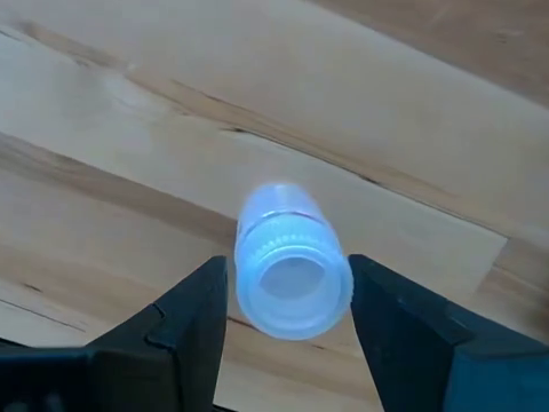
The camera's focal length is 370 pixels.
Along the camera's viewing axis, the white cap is 9 centimetres out.
